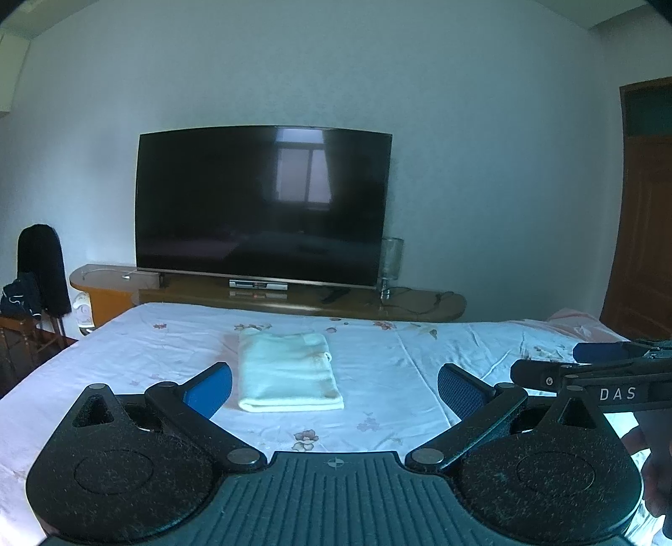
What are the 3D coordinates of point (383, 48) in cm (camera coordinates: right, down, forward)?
(26.7, -126.3, 128.4)

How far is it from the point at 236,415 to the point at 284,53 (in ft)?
5.46

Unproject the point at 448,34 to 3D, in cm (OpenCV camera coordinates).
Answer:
(64.8, -141.8, 123.6)

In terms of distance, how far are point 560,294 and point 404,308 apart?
1.18 m

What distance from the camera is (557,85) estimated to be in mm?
1252

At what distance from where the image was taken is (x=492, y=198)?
149.8 centimetres

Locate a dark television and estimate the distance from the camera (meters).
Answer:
(262, 206), 1.285 meters

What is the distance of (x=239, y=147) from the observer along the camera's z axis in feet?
3.95

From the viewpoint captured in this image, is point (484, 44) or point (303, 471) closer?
point (303, 471)

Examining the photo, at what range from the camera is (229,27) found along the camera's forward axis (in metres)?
1.23

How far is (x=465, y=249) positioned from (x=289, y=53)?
142.0cm

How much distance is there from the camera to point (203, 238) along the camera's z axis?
1.32 m

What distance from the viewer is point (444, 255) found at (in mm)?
1595

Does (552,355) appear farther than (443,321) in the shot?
No

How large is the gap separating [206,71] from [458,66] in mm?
1378

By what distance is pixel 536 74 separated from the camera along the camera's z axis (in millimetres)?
1251

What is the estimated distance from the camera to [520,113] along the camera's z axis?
1.34 metres

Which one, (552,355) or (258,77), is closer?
(552,355)
